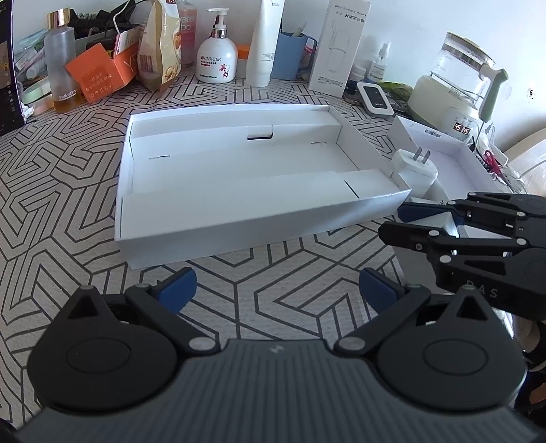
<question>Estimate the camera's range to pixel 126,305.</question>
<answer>Approximately 0.077m.</answer>
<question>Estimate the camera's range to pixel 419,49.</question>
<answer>Approximately 0.481m.</answer>
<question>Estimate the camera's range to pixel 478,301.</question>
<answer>Approximately 0.066m.</answer>
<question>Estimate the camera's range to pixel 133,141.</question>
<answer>Approximately 0.228m.</answer>
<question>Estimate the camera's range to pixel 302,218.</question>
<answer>Approximately 0.199m.</answer>
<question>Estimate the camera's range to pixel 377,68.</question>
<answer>Approximately 0.506m.</answer>
